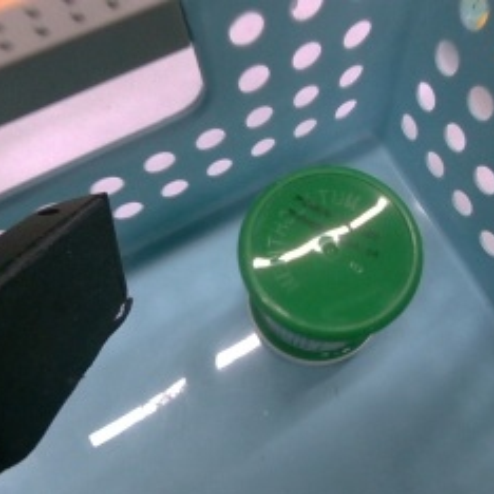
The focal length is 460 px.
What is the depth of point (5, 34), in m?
0.08
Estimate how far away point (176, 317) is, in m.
0.15
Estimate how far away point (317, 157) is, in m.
0.16
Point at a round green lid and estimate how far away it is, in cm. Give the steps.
Pixel: (330, 243)
Opposite edges: (239, 254), (421, 254)
Apparent size = 421 - 239 = 182 px
Real size ≈ 3.9 cm
Distance from the camera = focal length · real size / apparent size = 460 · 3.9 / 182 = 9.9 cm
